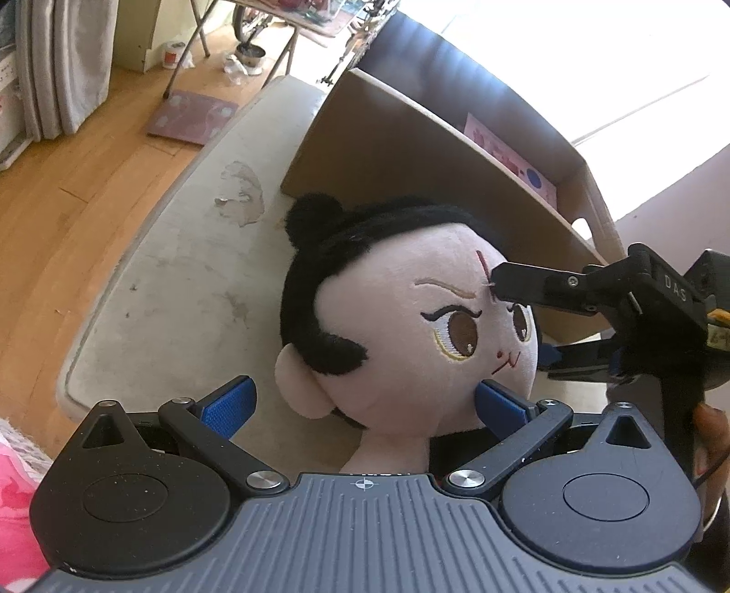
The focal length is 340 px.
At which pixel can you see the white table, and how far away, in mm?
(182, 283), 187 mm

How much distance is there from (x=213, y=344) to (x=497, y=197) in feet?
0.69

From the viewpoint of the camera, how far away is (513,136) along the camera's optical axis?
0.43 meters

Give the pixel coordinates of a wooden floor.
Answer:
(68, 205)

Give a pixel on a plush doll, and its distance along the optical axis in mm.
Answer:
(402, 329), 132 mm

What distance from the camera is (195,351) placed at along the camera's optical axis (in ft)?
0.58

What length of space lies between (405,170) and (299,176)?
0.08 meters

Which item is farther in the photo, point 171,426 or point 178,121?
point 178,121

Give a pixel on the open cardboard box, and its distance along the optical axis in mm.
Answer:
[410, 151], 206 mm

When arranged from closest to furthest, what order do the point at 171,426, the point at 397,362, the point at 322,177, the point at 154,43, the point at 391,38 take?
the point at 171,426 → the point at 397,362 → the point at 322,177 → the point at 391,38 → the point at 154,43

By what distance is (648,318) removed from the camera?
11.8 cm

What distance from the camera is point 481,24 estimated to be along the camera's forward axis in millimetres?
1616

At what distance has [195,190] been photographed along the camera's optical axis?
0.701 feet

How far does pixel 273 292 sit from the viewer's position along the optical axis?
0.22 meters

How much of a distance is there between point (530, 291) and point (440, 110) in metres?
0.39

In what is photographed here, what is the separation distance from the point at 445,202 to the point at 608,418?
0.19m

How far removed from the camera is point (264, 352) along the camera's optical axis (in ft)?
0.65

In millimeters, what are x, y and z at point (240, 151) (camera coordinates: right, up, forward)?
(-102, 122, 247)

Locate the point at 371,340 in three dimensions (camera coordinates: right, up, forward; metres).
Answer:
(0.003, -0.015, 0.133)

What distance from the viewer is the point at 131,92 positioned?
31.25 inches

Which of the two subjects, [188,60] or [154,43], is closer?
[154,43]
